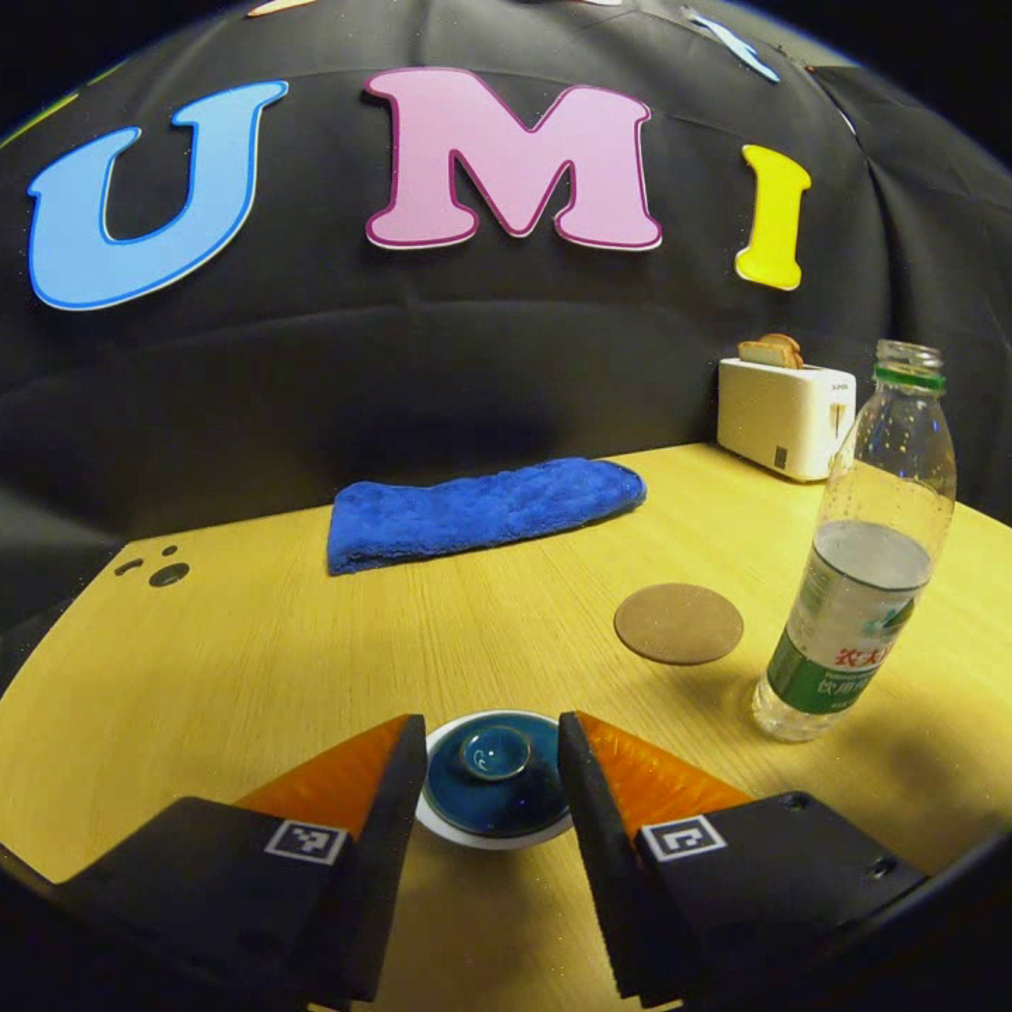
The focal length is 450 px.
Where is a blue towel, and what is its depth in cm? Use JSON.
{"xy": [397, 522], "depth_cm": 46.6}
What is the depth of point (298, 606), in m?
0.36
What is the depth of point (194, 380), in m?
0.40
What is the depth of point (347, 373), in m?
0.46
